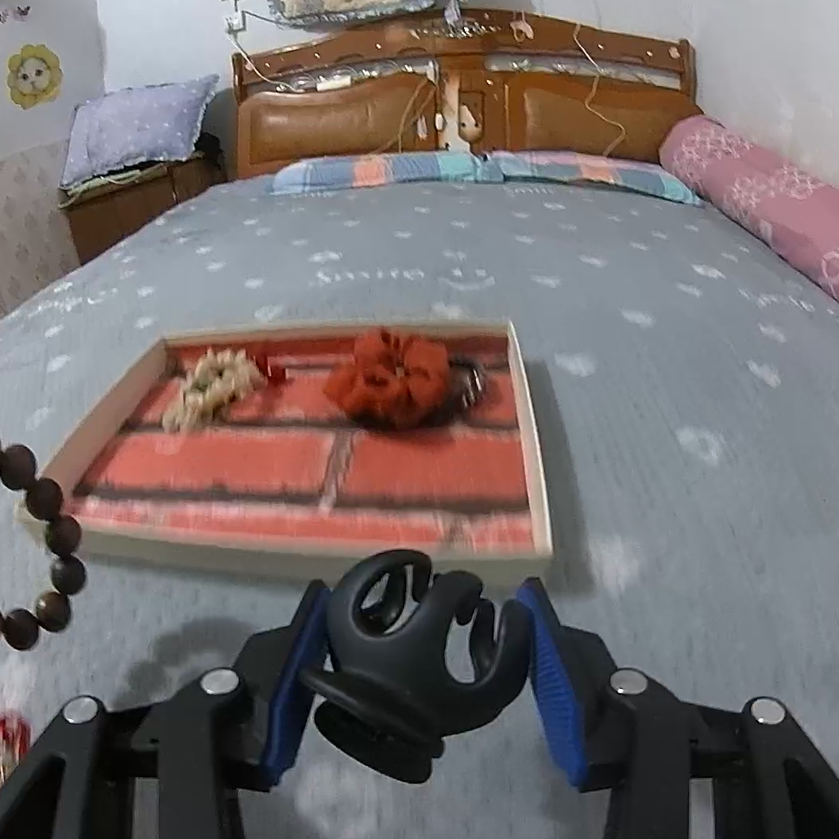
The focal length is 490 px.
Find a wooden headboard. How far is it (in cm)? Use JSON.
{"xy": [400, 84], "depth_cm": 138.0}
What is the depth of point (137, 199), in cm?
141.9
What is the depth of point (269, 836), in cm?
14.6
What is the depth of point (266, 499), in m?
0.29
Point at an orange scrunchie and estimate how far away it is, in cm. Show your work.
Location: (396, 378)
Edge pixels: (337, 366), (447, 390)
Size in the image = sqrt((447 - 337)^2 + (390 - 366)^2) = 113 px
Real size: about 7.7 cm
Depth = focal length * real size / size in the image = 490 * 7.7 / 113 = 33.4 cm
